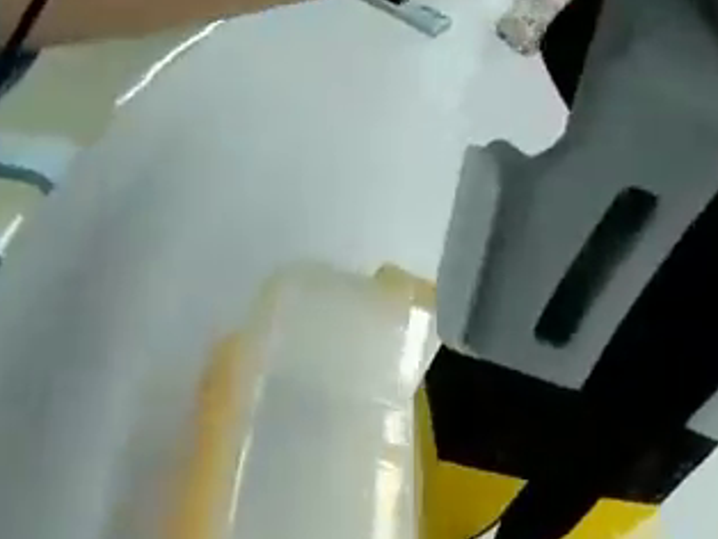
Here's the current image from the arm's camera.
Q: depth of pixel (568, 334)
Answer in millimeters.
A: 68 millimeters
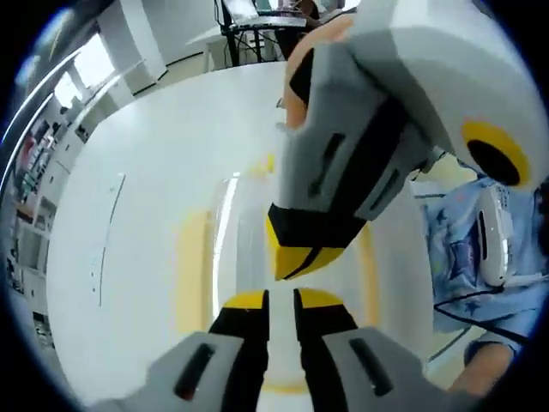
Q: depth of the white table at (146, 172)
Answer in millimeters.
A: 297 millimeters
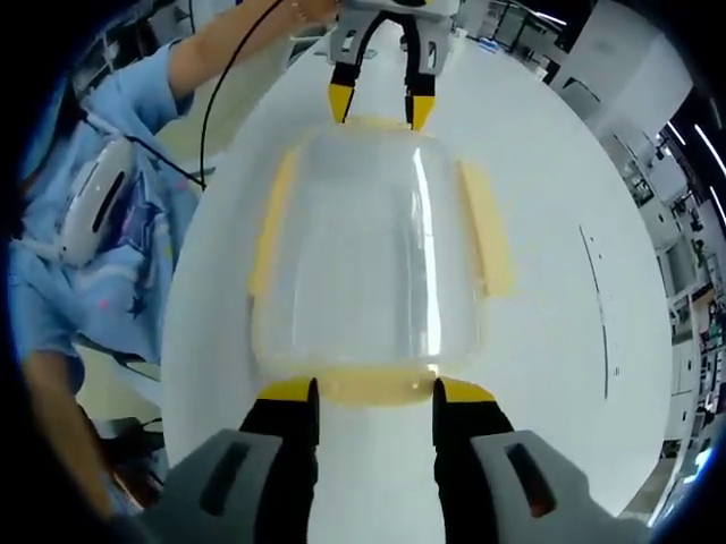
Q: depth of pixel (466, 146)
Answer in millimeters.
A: 310 millimeters
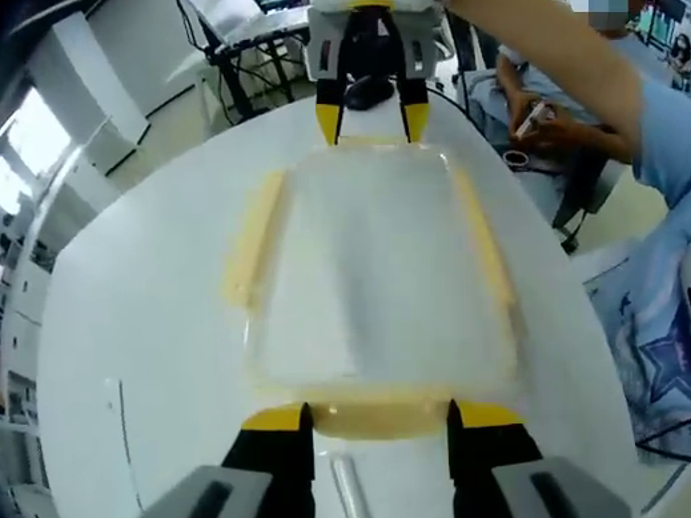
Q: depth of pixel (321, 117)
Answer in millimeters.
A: 214 millimeters
